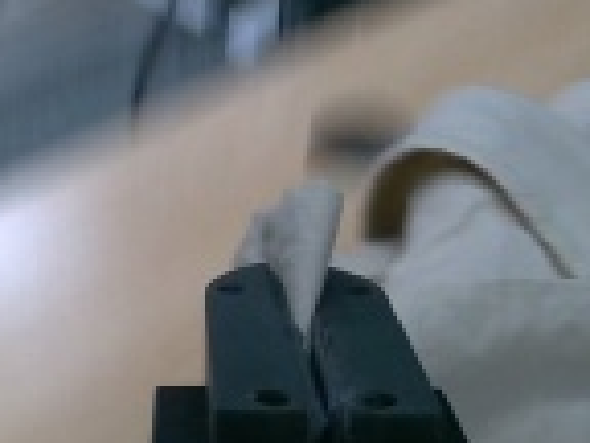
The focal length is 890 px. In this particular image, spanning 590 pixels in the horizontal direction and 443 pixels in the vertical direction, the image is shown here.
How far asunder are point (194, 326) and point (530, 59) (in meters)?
0.25

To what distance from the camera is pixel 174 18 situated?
6.462 feet

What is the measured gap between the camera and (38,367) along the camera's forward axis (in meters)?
0.33

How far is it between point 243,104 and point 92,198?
4.02 inches

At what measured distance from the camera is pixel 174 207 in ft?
1.33

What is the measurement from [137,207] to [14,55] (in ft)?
5.18

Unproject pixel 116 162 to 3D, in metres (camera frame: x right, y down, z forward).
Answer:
(-0.088, -0.029, 0.435)

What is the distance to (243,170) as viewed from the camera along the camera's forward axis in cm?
42.6

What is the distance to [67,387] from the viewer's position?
12.79 inches

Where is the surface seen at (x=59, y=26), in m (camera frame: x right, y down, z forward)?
(-0.518, -0.424, 1.939)

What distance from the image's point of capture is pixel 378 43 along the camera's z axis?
51.4 cm

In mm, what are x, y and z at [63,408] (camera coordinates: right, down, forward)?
(-85, 68, 317)

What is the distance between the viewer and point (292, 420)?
80 mm

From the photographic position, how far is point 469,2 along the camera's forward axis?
1.790ft

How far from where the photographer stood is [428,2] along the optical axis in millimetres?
549
